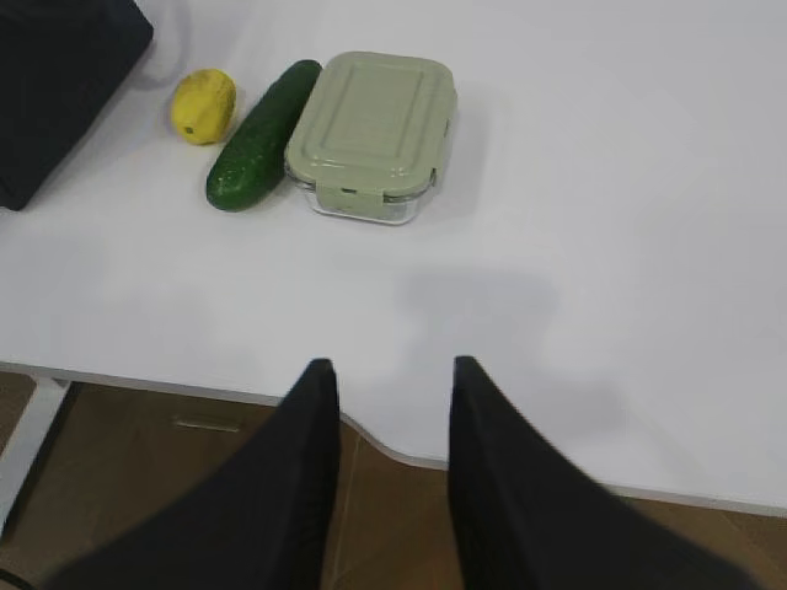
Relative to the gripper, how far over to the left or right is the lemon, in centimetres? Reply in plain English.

Something like 13.6 cm to the left.

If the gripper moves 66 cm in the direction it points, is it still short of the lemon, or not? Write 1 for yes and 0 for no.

0

